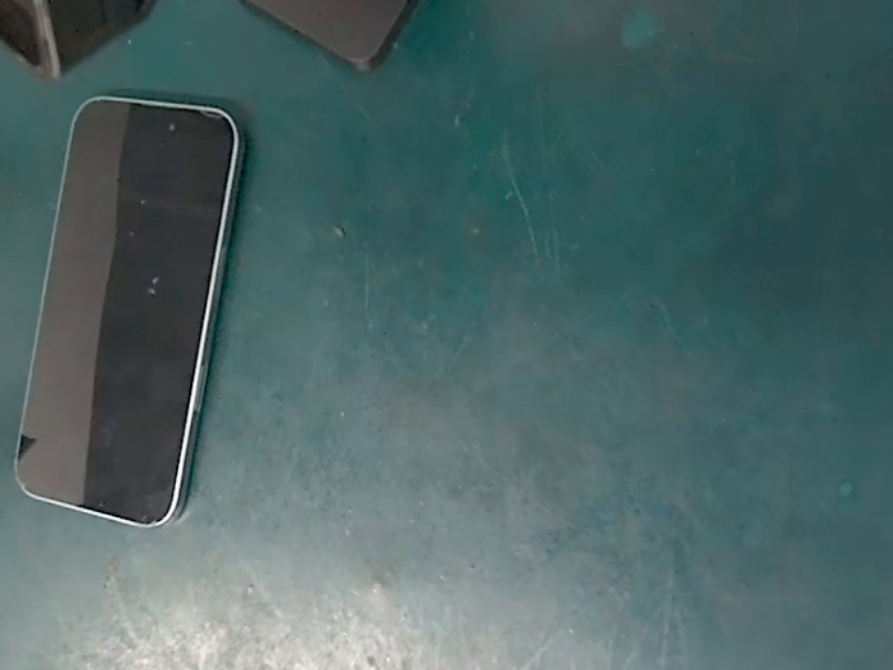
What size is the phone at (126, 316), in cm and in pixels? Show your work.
Actual size ≈ 14.8 cm
Edges: (94, 514), (162, 101)
Size in pixels = sqrt((162 - 94)^2 + (514 - 101)^2) = 419 px
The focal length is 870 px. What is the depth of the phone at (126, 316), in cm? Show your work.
Depth = focal length * actual size / size in pixels = 870 * 14.8 / 419 = 30.7 cm
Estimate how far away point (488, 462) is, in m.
0.29
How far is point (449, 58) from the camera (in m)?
0.31
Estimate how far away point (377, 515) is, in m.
0.30
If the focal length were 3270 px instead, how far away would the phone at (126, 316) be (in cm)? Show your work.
Depth = focal length * actual size / size in pixels = 3270 * 14.8 / 419 = 115.5 cm
